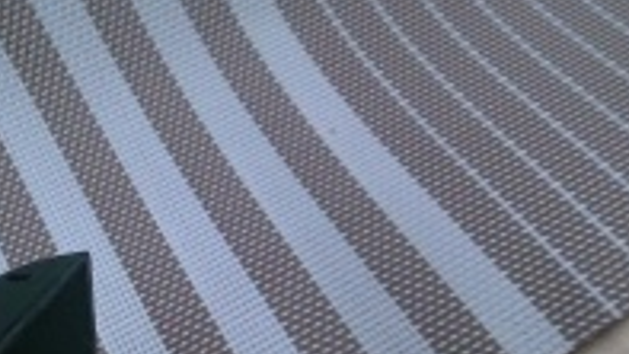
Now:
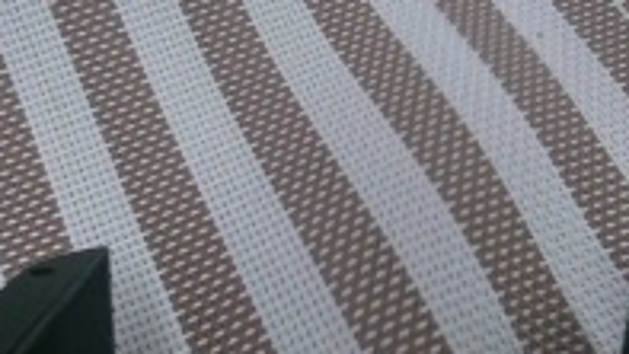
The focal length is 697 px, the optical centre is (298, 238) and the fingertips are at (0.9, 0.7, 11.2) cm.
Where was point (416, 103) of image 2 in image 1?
[228, 197]
